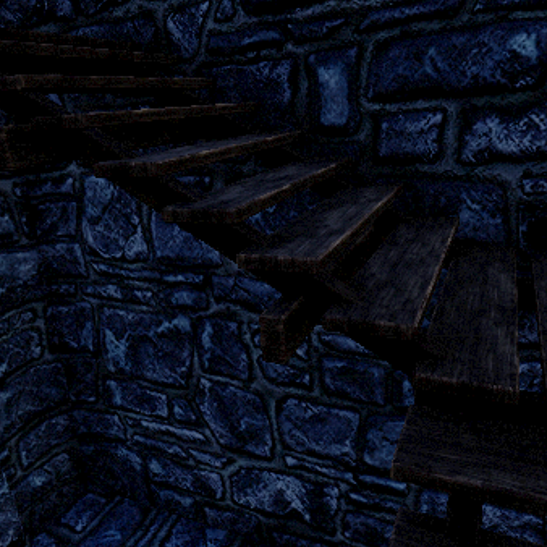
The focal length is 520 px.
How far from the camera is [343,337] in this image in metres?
4.18

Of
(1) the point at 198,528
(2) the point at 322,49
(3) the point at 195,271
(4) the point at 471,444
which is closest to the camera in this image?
(4) the point at 471,444

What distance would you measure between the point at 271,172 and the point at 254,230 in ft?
2.95

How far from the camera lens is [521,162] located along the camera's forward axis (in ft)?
11.0

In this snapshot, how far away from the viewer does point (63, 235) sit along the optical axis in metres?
5.00

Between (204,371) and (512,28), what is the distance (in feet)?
11.6

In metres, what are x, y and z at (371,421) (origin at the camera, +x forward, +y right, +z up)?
(4.32, 0.78, -1.22)

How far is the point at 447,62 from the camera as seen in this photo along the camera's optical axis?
333 cm

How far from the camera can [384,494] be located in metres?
4.49

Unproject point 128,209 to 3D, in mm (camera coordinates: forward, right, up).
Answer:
(4613, -1334, 577)

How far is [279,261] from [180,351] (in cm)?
315

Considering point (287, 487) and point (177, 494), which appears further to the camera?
point (177, 494)

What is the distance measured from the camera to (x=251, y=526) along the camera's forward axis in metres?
5.23

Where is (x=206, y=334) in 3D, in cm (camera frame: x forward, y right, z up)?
(470, -64, -56)

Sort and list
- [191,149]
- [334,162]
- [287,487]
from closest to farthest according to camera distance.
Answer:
[191,149]
[334,162]
[287,487]

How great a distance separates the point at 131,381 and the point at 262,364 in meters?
1.58

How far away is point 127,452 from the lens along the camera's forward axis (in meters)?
5.64

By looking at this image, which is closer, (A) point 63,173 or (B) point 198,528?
(A) point 63,173

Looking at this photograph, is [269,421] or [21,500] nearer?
[269,421]

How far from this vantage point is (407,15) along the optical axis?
3333 mm

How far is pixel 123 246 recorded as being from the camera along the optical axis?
15.6 ft

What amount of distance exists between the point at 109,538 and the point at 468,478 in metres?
4.94

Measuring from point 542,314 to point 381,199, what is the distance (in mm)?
1000
